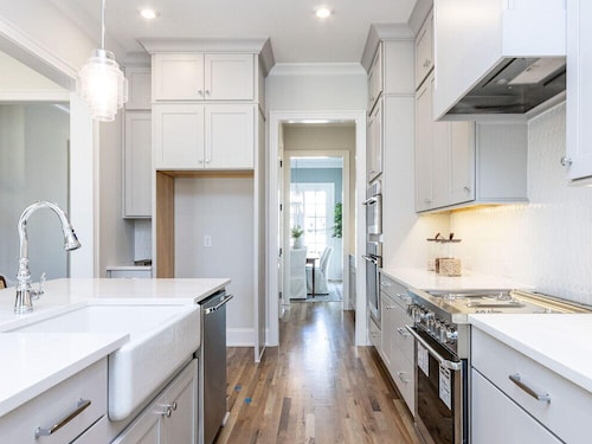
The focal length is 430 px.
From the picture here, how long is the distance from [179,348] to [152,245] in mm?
2736

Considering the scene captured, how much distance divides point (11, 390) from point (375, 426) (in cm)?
219

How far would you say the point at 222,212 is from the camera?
4367 mm

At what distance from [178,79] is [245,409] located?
2794mm

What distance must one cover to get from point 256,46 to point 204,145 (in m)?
0.97

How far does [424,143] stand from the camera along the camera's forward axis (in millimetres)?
3229

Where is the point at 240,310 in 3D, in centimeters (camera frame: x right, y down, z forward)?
(-56, 91, 435)

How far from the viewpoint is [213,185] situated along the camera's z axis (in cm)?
436

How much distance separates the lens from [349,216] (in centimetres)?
615

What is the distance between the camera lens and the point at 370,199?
396cm

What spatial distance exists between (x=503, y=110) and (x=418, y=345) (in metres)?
1.24

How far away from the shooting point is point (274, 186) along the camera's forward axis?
13.9ft

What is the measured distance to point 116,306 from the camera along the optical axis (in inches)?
74.6

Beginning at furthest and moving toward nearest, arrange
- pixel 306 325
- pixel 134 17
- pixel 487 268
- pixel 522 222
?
pixel 306 325 > pixel 134 17 > pixel 487 268 > pixel 522 222

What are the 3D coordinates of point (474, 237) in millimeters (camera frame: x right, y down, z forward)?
(1254, 109, 2971)

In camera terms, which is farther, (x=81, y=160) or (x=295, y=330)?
(x=295, y=330)

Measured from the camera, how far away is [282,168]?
17.9 feet

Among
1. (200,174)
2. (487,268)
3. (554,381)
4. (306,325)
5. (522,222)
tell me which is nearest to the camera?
(554,381)

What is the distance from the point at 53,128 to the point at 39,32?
3.10 m

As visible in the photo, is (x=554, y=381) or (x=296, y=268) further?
(x=296, y=268)

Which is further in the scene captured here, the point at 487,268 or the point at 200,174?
the point at 200,174

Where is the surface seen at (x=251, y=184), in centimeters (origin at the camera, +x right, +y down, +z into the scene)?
(-45, -38, 435)

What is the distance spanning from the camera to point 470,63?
1643 millimetres
